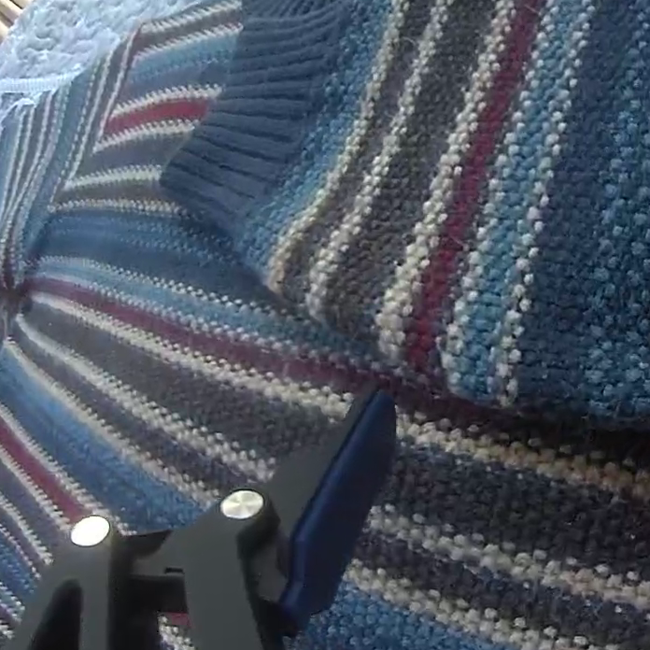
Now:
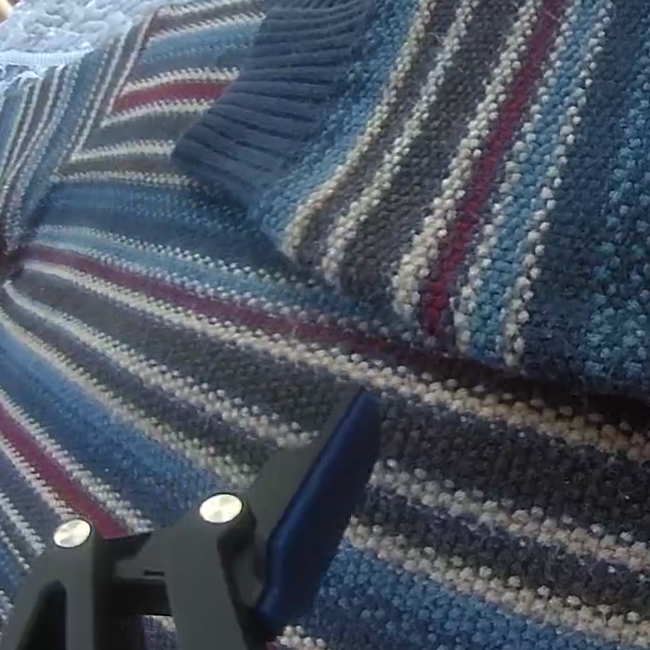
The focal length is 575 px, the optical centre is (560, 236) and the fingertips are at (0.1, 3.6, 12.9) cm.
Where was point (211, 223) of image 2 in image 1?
[202, 253]
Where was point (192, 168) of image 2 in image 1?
[179, 196]
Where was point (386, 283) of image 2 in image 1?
[369, 321]
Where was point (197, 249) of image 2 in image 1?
[190, 282]
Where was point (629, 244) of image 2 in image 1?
[625, 269]
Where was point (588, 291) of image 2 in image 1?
[584, 324]
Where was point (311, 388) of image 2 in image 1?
[305, 431]
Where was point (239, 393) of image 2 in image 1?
[236, 436]
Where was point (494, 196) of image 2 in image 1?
[478, 219]
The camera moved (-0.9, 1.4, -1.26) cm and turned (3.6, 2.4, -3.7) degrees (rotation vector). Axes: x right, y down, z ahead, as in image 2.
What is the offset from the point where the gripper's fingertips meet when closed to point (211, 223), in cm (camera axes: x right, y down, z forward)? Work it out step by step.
Same point in image 1: (202, 253)
Lens distortion: too large to triangulate
Depth by eye ≈ 19.5 cm
Right of the camera ≈ -13.7 cm
Down from the camera ≈ -0.5 cm
From the fingertips = (right, down, depth) − fingertips = (-13.7, -0.5, 19.5) − (0.1, 3.6, 12.9) = (-13.8, -4.1, 6.6) cm
Between the fingers? no
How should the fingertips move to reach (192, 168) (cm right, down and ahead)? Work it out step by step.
Same point in image 1: (179, 196)
Lens distortion: too large to triangulate
Depth by eye ≈ 20.3 cm
Right of the camera ≈ -15.4 cm
Down from the camera ≈ -2.8 cm
From the fingertips = (right, down, depth) − fingertips = (-15.4, -2.8, 20.3) − (0.1, 3.6, 12.9) = (-15.5, -6.4, 7.4) cm
Between the fingers? no
